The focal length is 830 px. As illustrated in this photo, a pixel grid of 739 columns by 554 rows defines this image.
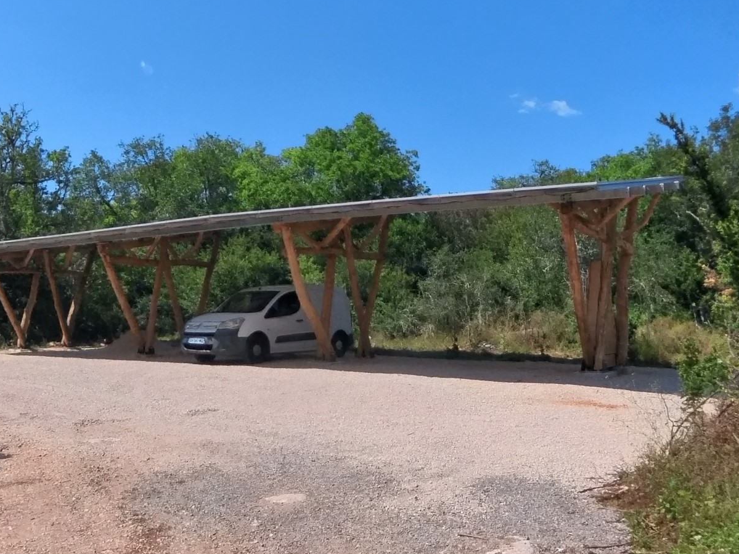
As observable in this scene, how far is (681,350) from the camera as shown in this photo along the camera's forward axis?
14.8 m

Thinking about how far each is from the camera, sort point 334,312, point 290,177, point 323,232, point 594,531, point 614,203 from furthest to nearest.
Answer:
point 290,177
point 323,232
point 334,312
point 614,203
point 594,531

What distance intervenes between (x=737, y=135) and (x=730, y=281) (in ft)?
62.5

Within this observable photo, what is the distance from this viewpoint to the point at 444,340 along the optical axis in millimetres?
21379

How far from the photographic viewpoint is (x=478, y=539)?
527 centimetres

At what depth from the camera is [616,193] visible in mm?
11682

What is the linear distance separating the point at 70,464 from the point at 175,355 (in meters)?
13.0

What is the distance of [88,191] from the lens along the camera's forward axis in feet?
139

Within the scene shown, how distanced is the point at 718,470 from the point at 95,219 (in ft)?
99.3

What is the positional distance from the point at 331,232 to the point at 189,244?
10.6 meters

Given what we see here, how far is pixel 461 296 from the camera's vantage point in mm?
22954

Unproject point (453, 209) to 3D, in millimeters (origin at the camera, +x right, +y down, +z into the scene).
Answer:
(1340, -1079, 13356)

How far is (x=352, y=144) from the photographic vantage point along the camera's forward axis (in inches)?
1366

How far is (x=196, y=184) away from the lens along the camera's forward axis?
38125 millimetres

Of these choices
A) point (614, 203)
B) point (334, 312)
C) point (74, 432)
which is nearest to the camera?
point (74, 432)

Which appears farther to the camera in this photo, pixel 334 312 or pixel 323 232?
pixel 323 232

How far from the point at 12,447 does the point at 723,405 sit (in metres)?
6.38

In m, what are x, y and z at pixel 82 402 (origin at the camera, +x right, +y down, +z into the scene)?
(-3.95, 1.72, 11.36)

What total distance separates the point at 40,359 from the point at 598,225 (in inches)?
515

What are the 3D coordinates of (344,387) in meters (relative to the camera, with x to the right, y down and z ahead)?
(-0.38, 1.67, 12.54)

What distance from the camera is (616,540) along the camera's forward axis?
5272mm

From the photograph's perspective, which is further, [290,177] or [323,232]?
[290,177]

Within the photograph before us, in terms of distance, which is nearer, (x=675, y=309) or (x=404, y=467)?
(x=404, y=467)
